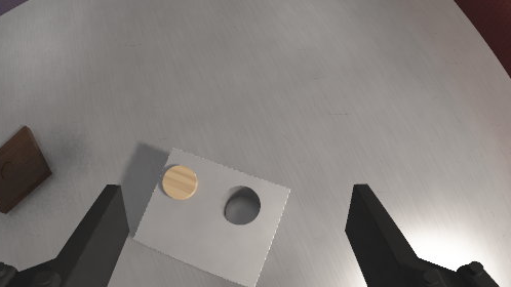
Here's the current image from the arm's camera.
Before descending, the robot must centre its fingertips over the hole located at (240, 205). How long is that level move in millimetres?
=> 26
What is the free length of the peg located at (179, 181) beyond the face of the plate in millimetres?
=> 6
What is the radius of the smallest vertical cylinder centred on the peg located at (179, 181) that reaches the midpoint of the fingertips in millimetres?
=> 72
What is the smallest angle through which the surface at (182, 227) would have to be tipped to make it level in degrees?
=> 0
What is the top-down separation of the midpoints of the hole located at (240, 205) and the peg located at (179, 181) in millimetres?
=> 54
